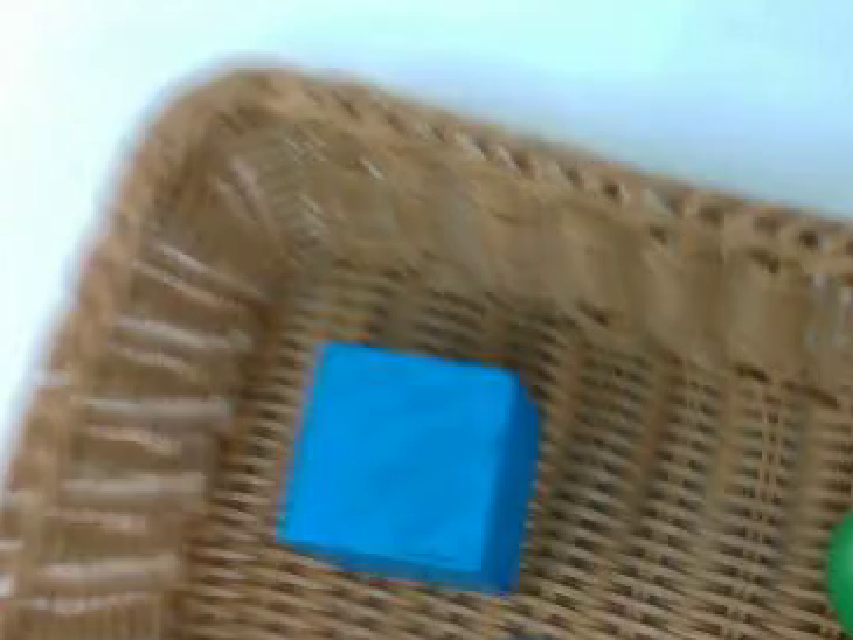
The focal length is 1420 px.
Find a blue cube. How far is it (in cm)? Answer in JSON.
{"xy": [414, 456], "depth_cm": 33.2}
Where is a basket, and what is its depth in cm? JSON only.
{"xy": [737, 363], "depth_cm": 38.9}
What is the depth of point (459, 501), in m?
0.329
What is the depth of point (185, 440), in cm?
38.4
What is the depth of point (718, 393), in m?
0.389
